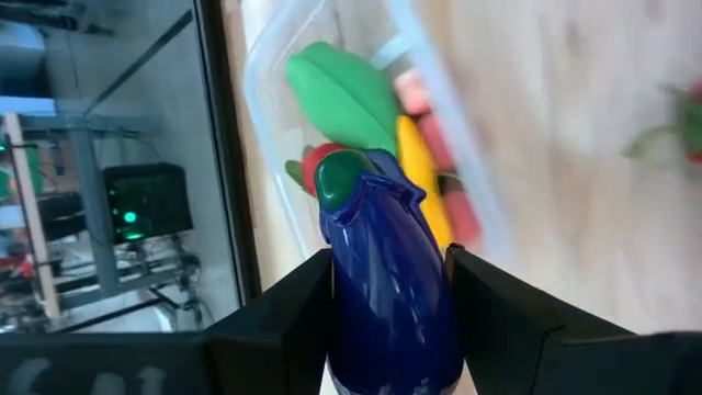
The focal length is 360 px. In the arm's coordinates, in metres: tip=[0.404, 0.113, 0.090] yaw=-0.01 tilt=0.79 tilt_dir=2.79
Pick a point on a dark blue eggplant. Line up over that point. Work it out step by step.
Dark blue eggplant: at (383, 286)
Where the gripper would land: (507, 224)
Error right in the image: about 0.017 m (measured in the arm's xy plane; from this camera angle, the point appears left of the landing spot)
Error up in the image: about 0.003 m
Image right, in the arm's axes = (cos(yaw), sin(yaw)) = (cos(-0.01), sin(-0.01)) = (1.000, -0.010)
Image up, in the arm's axes = (-sin(yaw), cos(yaw)) = (0.010, 1.000)
Move = error right * image right + error up * image up = 0.017 * (1.000, -0.010) + 0.003 * (0.010, 1.000) = (0.017, 0.003) m
Goal = tip + move = (0.404, 0.113) + (0.017, 0.003) = (0.421, 0.116) m
Length of the move = sqrt(0.017^2 + 0.003^2) = 0.017 m
Lined up to begin with (within 0.02 m)? 0.017 < 0.02, so yes
